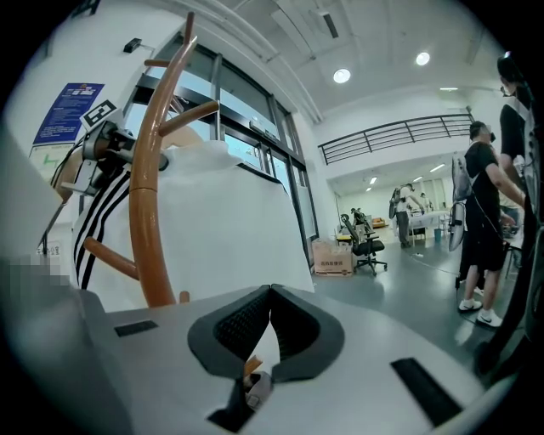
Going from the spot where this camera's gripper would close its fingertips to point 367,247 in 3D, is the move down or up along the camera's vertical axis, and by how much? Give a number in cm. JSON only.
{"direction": "down", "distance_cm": 44.7}

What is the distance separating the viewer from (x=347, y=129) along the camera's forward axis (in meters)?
3.460

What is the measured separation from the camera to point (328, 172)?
12.946 feet

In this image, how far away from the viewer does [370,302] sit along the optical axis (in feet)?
4.016

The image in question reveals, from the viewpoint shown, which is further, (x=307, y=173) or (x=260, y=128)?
(x=307, y=173)

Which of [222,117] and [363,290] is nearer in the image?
[222,117]

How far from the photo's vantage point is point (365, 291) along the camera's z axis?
4.845 feet

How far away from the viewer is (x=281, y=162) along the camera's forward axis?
2.350m

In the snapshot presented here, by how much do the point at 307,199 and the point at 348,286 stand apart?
2.105 meters

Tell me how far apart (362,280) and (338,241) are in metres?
1.377

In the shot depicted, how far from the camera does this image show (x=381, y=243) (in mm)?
1922

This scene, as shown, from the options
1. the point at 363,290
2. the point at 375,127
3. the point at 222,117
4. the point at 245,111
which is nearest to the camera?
the point at 222,117

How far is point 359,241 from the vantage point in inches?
90.67

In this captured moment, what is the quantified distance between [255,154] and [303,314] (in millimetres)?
2012

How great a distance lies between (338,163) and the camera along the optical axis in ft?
12.377

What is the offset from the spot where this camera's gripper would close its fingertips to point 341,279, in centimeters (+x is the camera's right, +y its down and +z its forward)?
(125.7, 101.0, 192.9)

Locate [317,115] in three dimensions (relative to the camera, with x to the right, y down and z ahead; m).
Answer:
(1.627, -3.742, 3.690)

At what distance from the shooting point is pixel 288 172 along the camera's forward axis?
8.125 feet

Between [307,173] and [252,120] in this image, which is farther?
[307,173]

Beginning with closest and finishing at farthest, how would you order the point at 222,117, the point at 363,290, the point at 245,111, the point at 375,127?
the point at 222,117
the point at 363,290
the point at 245,111
the point at 375,127

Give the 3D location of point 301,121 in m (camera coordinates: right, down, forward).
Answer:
(0.902, -3.001, 3.319)

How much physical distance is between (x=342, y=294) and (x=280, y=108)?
4.674 meters

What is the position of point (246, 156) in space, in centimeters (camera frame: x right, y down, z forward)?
(-33.3, -85.2, 160.9)

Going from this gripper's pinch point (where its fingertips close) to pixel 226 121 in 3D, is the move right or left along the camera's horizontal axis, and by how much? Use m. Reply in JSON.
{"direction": "left", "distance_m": 0.561}

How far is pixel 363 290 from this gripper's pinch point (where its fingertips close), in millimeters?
2206

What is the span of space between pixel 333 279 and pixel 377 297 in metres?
0.891

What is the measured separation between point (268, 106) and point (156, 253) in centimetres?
384.8
